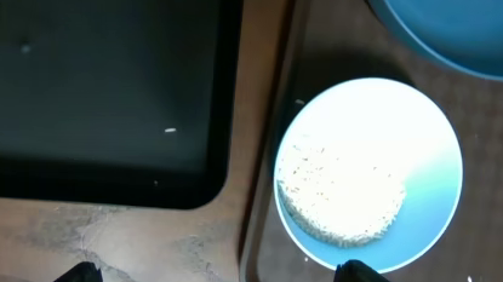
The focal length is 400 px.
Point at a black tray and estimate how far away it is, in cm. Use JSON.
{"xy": [32, 41], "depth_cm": 25.4}
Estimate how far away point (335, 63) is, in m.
0.278
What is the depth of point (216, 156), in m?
0.266
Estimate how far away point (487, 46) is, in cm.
27.7
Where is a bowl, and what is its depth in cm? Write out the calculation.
Location: (373, 116)
Edge pixels: (274, 169), (462, 179)
Apparent size = √((462 − 274)² + (179 − 169)²) = 188 px
Real size ≈ 11.6 cm
Distance = focal length × real size / apparent size = 400 × 11.6 / 188 = 24.7 cm
